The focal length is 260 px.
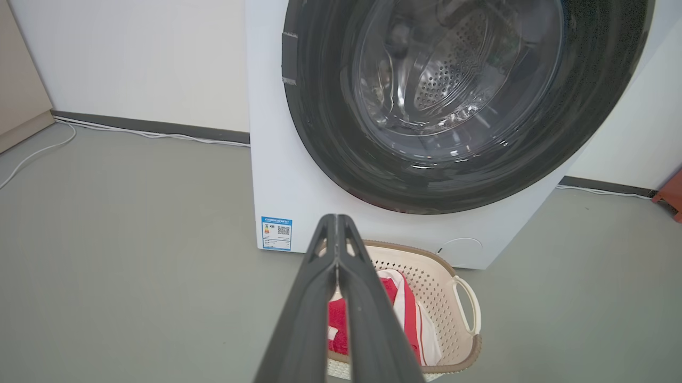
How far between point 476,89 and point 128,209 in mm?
891

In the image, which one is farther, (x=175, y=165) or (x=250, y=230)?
(x=175, y=165)

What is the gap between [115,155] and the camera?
0.885 metres

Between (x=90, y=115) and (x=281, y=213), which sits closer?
(x=281, y=213)

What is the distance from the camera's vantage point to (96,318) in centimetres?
47.7

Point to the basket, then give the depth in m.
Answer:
(442, 288), 0.516 m

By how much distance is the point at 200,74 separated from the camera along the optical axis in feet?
3.069

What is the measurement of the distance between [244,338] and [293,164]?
35.0cm

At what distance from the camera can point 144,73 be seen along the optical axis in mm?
929

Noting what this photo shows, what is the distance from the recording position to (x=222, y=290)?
56.6 cm

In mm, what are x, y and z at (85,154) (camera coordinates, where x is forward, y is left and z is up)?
(862, 888, 167)

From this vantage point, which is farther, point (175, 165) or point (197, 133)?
point (197, 133)

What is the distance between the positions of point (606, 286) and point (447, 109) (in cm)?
78.8

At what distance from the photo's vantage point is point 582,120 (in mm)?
397

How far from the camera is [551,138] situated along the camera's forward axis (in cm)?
42.8

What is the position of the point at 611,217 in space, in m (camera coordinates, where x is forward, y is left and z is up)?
(1.063, -1.161, -0.064)

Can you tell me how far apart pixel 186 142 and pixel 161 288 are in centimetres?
67.7

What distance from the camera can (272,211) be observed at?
558mm
